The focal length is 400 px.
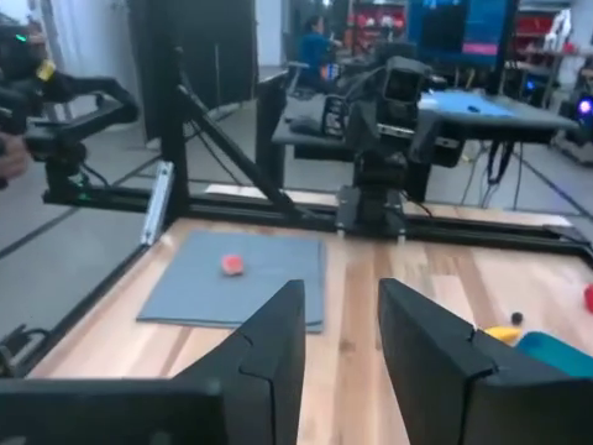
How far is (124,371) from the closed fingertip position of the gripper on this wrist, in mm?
397

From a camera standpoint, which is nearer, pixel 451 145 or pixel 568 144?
pixel 451 145

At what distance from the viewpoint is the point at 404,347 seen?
0.274 ft

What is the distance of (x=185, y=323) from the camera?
495mm

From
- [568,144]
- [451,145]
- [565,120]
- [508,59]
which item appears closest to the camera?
[451,145]

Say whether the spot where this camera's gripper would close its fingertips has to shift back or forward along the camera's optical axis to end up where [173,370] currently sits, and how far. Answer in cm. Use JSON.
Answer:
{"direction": "forward", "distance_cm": 32.1}

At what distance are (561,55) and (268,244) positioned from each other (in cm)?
547.7

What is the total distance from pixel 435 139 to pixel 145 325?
42.2 cm

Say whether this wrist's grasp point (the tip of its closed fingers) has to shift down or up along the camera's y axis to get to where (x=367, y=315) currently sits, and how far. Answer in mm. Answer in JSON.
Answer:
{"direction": "down", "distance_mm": 104}

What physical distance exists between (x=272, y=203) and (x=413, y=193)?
1.597 ft

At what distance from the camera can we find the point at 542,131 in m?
1.035

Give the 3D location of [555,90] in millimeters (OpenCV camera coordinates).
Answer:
(3120, -1585, 4723)

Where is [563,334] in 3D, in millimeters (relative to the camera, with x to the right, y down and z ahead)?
(344, 144, 503)

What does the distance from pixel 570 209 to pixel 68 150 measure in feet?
10.960

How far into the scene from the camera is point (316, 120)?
1.142 metres

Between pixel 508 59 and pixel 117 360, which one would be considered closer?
pixel 117 360

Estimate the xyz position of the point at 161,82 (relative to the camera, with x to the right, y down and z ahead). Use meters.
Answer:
(-0.220, -0.228, 0.652)

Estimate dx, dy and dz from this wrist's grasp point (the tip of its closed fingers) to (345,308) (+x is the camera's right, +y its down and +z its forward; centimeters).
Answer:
(5.3, 9.6, 42.6)

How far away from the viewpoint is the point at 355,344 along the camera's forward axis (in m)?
0.476

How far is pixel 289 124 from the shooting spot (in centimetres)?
113.5

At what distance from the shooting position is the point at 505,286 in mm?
598

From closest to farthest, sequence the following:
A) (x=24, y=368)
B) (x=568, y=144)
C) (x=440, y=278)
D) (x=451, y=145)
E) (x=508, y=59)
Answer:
1. (x=24, y=368)
2. (x=451, y=145)
3. (x=440, y=278)
4. (x=508, y=59)
5. (x=568, y=144)

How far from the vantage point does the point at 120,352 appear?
0.448 meters

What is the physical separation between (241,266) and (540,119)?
3.030 feet

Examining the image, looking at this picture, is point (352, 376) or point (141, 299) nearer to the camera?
point (352, 376)

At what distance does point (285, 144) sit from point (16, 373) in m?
0.781

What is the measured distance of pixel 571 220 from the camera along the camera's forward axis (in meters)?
2.790
